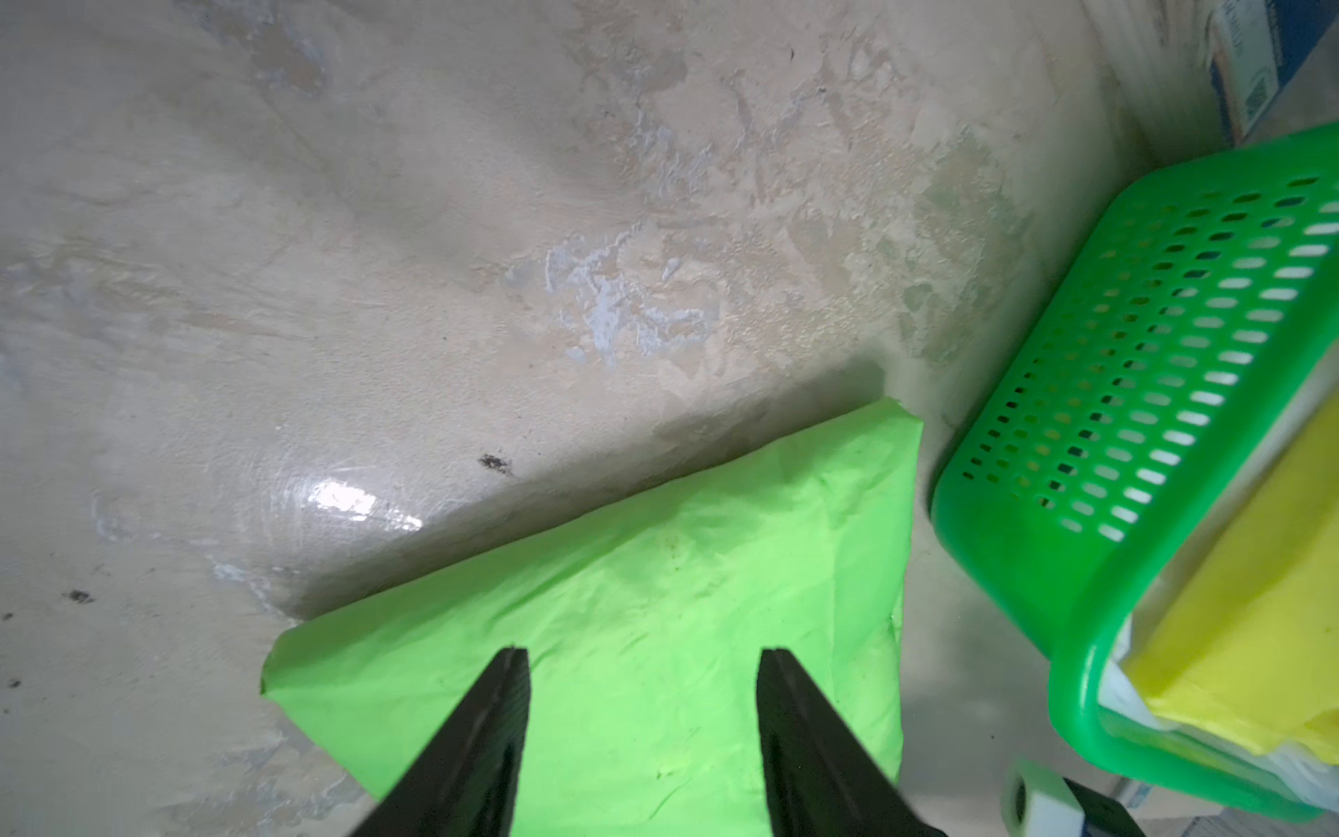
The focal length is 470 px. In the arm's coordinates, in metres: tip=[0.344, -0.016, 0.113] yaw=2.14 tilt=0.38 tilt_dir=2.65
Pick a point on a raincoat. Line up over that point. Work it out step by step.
Raincoat: pixel (651, 579)
Going straight down, the gripper lands at: (572, 474)
Error right in the image ≈ 0.021 m
Error up in the image ≈ -0.028 m
Image right, in the arm's axes = (cos(yaw), sin(yaw)) = (cos(2.14), sin(2.14)) = (-0.539, 0.842)
Image up, in the arm's axes = (-sin(yaw), cos(yaw)) = (-0.842, -0.539)
Move = error right × image right + error up × image up = 0.021 × (-0.539, 0.842) + (-0.028) × (-0.842, -0.539) = (0.012, 0.033) m
Goal = tip + move = (0.344, -0.016) + (0.012, 0.033) = (0.356, 0.017) m
Distance to move = √(0.012² + 0.033²) = 0.035 m
Lined up before moving (within 0.02 m)? 0.035 ≥ 0.02, so no
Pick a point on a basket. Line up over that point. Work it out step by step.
Basket: pixel (1160, 326)
Going straight down, the gripper lands at: (572, 474)
Error right in the image ≈ 0.224 m
Error up in the image ≈ 0.051 m
Image right, in the arm's axes = (cos(yaw), sin(yaw)) = (cos(2.14), sin(2.14)) = (-0.539, 0.842)
Image up, in the arm's axes = (-sin(yaw), cos(yaw)) = (-0.842, -0.539)
Move = error right × image right + error up × image up = 0.224 × (-0.539, 0.842) + 0.051 × (-0.842, -0.539) = (-0.164, 0.161) m
Goal = tip + move = (0.344, -0.016) + (-0.164, 0.161) = (0.180, 0.145) m
Distance to move = √((-0.164)² + 0.161²) = 0.230 m
Lined up before moving (within 0.02 m)? 0.230 ≥ 0.02, so no
